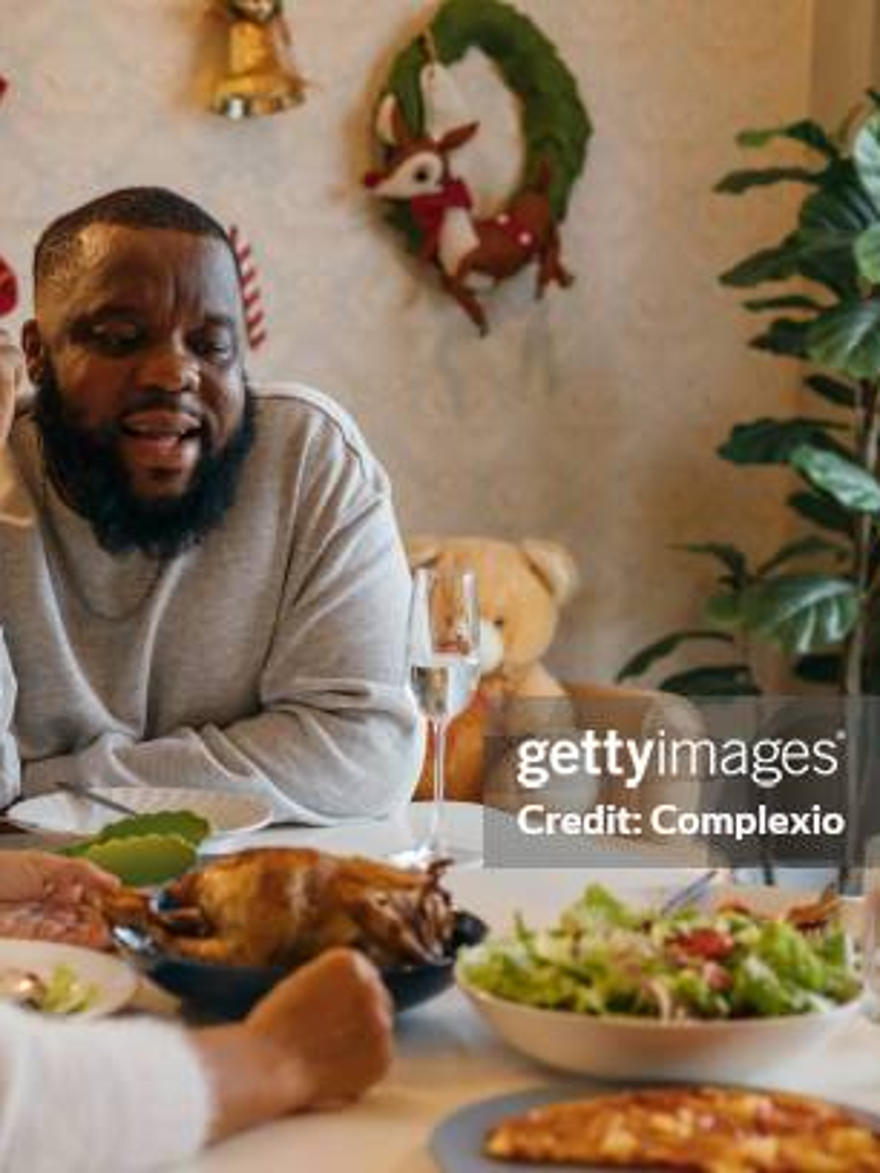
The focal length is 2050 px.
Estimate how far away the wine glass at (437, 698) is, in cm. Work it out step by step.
Endpoints: (454, 577), (434, 864)
Actual span: about 24.7 cm
Apparent span = sqrt((454 - 434)^2 + (864 - 577)^2) = 288 px
Distance from the camera = focal length * actual span / apparent span = 2050 * 24.7 / 288 = 175.8 cm
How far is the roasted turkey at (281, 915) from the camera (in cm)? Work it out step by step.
Endpoints: (107, 908), (454, 906)
Actual span: about 22.6 cm
Apparent span = sqrt((454 - 107)^2 + (908 - 906)^2) = 347 px
Distance from the camera = focal length * actual span / apparent span = 2050 * 22.6 / 347 = 133.5 cm
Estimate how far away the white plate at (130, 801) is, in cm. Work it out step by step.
Endpoints: (5, 810), (273, 816)
Actual span: about 24.5 cm
Apparent span = sqrt((273 - 5)^2 + (816 - 810)^2) = 268 px
Distance from the camera = focal length * actual span / apparent span = 2050 * 24.5 / 268 = 187.4 cm
